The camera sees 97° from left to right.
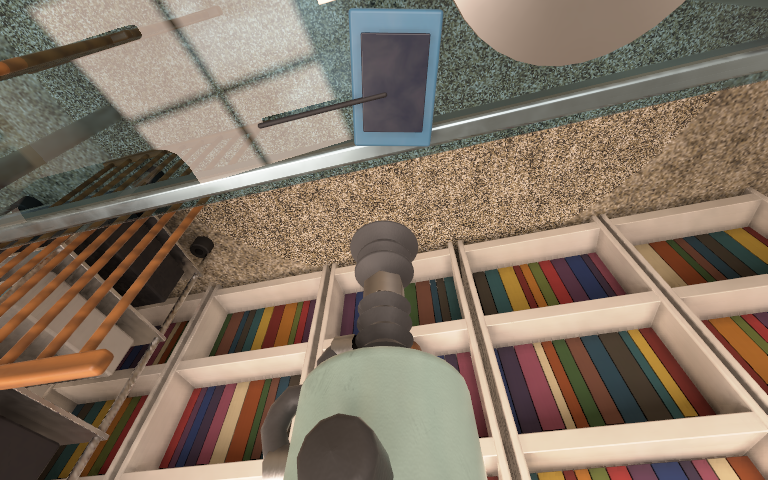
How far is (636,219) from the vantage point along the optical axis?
1.48m

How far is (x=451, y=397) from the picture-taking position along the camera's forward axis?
0.217 feet

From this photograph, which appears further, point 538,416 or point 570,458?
point 538,416

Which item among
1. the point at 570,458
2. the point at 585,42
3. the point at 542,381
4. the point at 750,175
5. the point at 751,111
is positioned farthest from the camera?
the point at 750,175

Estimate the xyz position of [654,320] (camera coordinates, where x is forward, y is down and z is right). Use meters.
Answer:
(1.224, 0.290, 0.975)

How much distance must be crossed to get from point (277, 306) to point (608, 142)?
168.9 centimetres

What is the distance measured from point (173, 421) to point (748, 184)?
103.07 inches

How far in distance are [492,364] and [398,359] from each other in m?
1.19

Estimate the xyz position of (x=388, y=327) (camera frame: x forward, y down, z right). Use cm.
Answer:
(8.9, 2.3, 0.1)

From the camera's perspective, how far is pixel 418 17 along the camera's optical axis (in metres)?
0.43

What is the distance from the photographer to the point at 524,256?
5.242 ft

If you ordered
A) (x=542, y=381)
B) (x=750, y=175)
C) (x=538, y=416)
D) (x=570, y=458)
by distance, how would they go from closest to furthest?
(x=570, y=458) → (x=538, y=416) → (x=542, y=381) → (x=750, y=175)

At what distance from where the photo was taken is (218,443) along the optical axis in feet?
4.24

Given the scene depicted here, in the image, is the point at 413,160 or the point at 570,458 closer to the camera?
the point at 570,458

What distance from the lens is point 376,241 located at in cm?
11.3

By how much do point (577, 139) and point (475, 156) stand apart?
0.40 metres

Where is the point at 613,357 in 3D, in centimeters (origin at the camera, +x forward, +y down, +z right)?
(119.2, 41.3, 80.6)

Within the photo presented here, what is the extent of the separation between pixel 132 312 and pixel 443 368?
1.42m

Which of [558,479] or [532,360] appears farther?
[532,360]

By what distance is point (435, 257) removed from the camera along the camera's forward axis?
1601 mm

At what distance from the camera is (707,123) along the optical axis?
1.30 m

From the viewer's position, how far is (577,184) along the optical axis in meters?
1.46

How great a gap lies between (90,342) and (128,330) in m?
0.88
